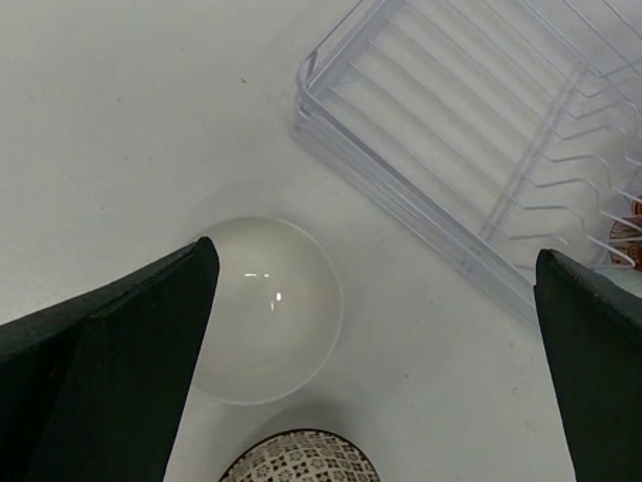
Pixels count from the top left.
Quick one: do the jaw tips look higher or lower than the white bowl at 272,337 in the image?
higher

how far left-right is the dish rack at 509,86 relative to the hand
0.114 meters to the right

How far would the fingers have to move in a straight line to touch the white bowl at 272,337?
about 0.268 meters

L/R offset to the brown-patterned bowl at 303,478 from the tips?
0.051 meters to the left

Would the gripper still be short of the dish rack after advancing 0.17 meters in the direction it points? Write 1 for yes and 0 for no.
1

